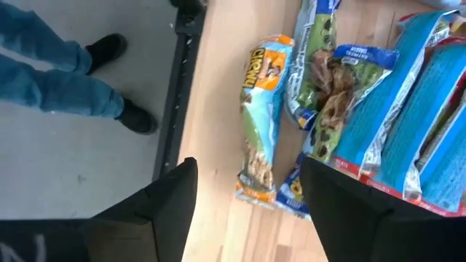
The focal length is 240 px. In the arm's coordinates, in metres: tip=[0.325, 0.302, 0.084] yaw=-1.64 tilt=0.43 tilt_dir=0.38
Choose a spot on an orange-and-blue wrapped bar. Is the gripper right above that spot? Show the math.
Orange-and-blue wrapped bar: pixel (260, 138)
Where the gripper would land: (264, 156)
Offset right in the picture: about -0.003 m
Offset up in the picture: about 0.014 m
Picture right, in the arm's axes = (cos(yaw), sin(yaw)) = (cos(-1.64), sin(-1.64)) = (-0.069, -0.998)
Picture up, in the arm's axes = (-sin(yaw), cos(yaw)) = (0.998, -0.069)
Move = offset right * picture right + offset up * picture up = -0.003 * (-0.069, -0.998) + 0.014 * (0.998, -0.069) = (0.014, 0.002) m
Goal = tip + move = (0.325, 0.302) + (0.014, 0.002) = (0.339, 0.304) m
Length of the move = sqrt(0.014^2 + 0.002^2) = 0.014 m
Lined up (within 0.02 m)? 0.014 < 0.02, so yes
